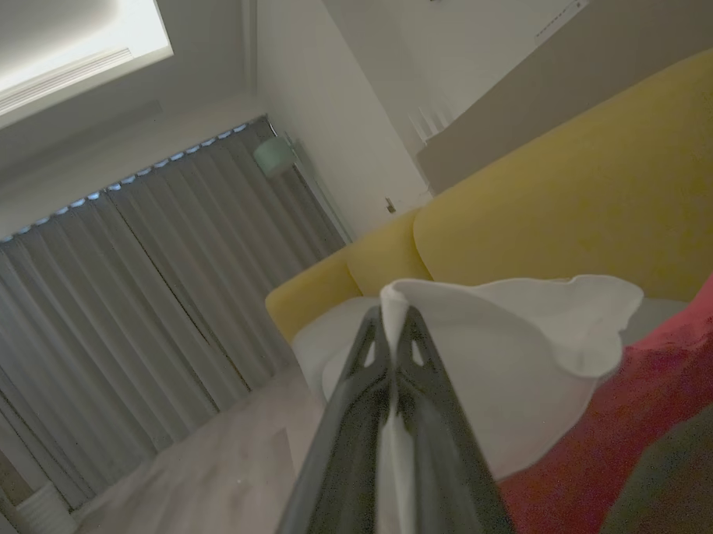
Tell me if the point at <267, 70> is nearer to the camera than 5 m. Answer: yes
Depth of the point at <72, 370> from the viewer? [metres] No need to be exact. Answer: approx. 3.1 m
For this photo, is the point at <665, 135> or the point at <272, 171> closer to the camera? Answer: the point at <665, 135>
